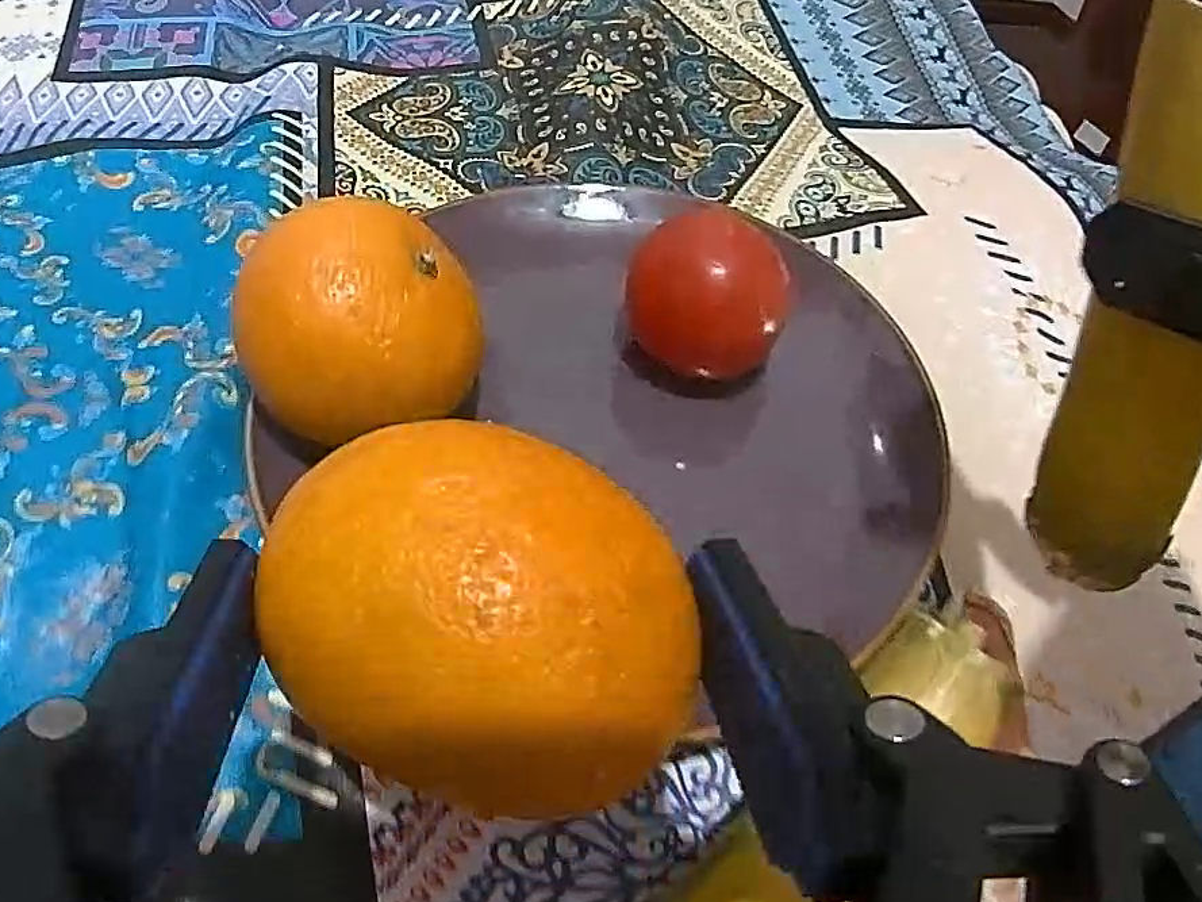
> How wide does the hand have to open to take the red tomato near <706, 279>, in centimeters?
Roughly 4.7cm
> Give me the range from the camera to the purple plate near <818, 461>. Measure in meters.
Roughly 0.224m
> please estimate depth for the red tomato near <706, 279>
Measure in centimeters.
Roughly 22.3cm
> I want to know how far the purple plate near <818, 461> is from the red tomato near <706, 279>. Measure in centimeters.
Roughly 6.3cm
